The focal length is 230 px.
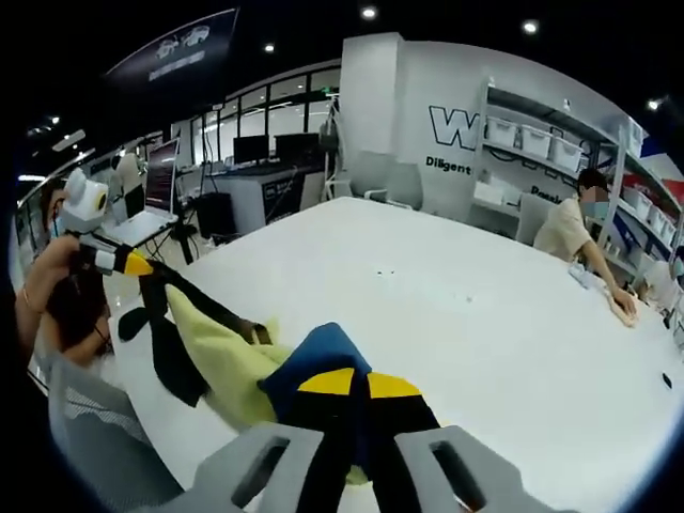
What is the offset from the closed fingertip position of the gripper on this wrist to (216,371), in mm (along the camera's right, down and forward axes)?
(-145, 45, 43)

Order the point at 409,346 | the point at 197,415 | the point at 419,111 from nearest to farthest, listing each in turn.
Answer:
1. the point at 197,415
2. the point at 409,346
3. the point at 419,111

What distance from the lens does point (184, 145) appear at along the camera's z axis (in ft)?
13.492

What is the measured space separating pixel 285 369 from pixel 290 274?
0.421 metres

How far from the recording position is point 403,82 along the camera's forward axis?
6.299 ft

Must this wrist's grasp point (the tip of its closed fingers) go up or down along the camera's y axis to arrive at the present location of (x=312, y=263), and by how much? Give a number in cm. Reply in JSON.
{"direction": "up", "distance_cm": 6.7}

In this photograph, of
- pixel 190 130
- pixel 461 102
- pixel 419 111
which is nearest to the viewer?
pixel 461 102

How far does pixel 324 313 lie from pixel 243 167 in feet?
9.035

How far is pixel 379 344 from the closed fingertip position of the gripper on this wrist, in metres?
0.252

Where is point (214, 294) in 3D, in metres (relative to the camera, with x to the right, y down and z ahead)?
(-0.319, 0.061, 0.440)

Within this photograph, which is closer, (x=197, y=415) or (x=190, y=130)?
(x=197, y=415)

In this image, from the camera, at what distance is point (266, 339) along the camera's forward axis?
0.304 metres

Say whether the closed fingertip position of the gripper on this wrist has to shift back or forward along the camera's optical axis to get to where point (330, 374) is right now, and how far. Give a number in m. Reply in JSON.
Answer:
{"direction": "back", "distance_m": 0.028}

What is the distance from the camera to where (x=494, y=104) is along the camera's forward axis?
5.126 ft

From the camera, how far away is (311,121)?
3080 mm

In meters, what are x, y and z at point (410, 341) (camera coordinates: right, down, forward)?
(0.099, 0.130, 0.373)

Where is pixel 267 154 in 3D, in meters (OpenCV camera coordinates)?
(-1.188, -1.552, 2.640)

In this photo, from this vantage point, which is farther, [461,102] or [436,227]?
[461,102]

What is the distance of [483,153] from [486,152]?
0.042m

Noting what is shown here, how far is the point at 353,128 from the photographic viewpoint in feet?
7.190

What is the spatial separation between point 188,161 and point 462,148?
645.4cm

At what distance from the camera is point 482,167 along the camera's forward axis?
2.012 meters

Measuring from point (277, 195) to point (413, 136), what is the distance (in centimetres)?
166.5

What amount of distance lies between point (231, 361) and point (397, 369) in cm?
24.8

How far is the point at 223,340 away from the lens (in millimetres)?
177

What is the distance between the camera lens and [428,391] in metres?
0.287

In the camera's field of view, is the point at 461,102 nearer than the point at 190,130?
Yes
